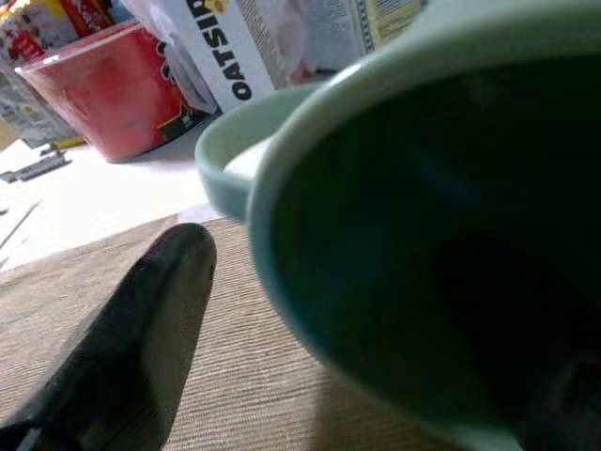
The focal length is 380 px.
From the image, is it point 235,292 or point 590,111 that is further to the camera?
point 235,292

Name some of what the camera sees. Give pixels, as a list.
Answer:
- pale green cup [377,235]
- pale green dish [236,142]

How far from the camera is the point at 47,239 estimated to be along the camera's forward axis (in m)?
0.234

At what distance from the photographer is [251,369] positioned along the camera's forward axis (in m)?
0.111

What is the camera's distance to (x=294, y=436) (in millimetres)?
92

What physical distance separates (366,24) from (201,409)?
0.235m

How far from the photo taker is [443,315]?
0.276ft

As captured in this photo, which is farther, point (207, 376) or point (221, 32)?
point (221, 32)

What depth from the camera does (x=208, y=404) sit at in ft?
0.349

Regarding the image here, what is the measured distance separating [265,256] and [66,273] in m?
0.170

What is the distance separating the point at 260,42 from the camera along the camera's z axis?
228 mm

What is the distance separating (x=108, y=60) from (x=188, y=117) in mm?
67

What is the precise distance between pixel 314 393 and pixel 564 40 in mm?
91

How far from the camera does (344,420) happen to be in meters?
0.091

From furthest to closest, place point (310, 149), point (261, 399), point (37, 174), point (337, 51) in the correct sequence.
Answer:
point (37, 174)
point (337, 51)
point (261, 399)
point (310, 149)

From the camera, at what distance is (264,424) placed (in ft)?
0.317

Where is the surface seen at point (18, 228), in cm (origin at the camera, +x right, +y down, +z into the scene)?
(-19.7, 0.5, 26.3)

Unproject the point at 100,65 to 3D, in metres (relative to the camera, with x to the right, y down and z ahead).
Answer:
(-0.133, -0.104, 0.251)
